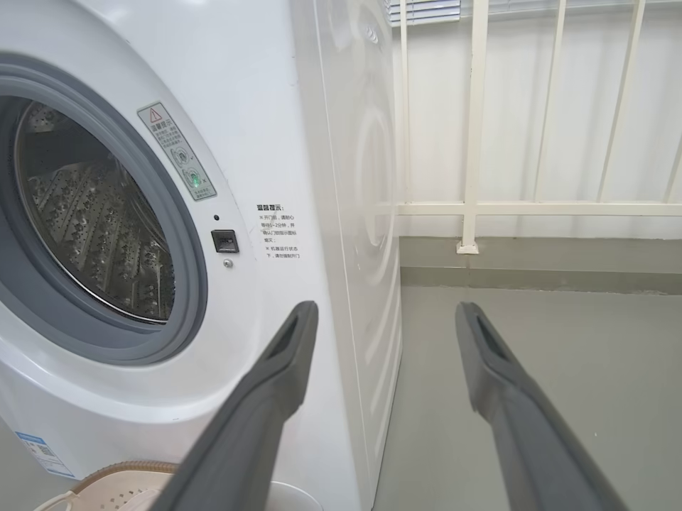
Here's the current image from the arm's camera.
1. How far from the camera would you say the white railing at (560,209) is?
42.9 in
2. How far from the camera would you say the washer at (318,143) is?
11.0 in
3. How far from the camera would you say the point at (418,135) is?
47.4 in
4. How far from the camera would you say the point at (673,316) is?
33.1 in
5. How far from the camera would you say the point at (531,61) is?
40.9 in
